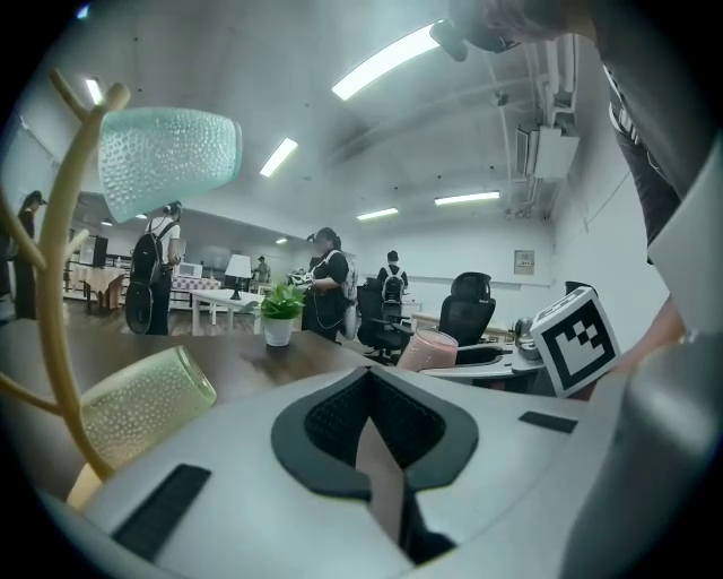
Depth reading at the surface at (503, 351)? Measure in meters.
Depth: 0.16 m.
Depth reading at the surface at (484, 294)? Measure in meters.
Depth: 0.93 m.
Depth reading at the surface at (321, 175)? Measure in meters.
Depth: 3.55 m.
